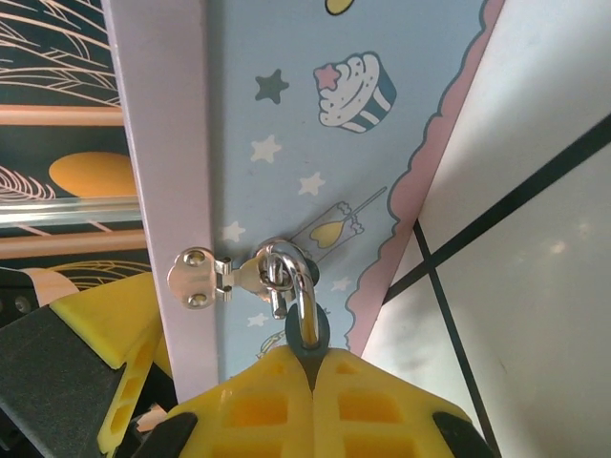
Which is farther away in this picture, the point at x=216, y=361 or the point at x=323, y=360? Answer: The point at x=216, y=361.
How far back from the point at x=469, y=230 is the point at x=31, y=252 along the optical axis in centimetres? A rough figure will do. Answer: Roughly 65 cm.
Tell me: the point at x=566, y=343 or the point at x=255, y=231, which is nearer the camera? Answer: The point at x=566, y=343.
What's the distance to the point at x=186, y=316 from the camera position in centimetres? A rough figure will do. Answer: Roughly 11 cm.
